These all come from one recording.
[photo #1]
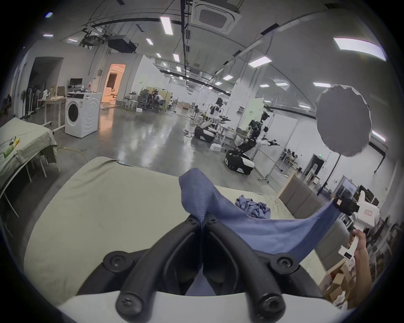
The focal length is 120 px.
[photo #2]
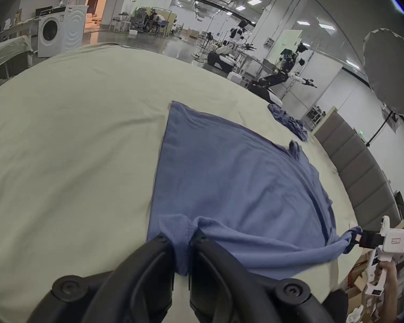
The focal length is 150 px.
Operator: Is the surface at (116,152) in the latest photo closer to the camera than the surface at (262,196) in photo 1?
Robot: Yes
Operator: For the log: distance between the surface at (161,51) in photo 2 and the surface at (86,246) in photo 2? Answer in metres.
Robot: Roughly 3.95m
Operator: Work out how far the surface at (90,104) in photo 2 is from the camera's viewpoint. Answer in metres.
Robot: Roughly 0.25m
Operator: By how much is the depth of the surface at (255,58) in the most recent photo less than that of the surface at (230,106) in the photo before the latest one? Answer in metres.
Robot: 2.49m
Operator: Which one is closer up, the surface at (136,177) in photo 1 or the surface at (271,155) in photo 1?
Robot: The surface at (136,177) in photo 1
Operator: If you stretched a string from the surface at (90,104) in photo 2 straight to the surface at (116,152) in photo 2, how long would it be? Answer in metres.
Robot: Roughly 0.16m
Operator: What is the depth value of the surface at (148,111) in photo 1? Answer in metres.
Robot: Roughly 5.40m
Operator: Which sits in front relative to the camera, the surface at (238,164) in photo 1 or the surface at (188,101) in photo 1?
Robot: The surface at (238,164) in photo 1
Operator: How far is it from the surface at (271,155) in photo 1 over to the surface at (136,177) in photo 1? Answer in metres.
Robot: Roughly 3.10m
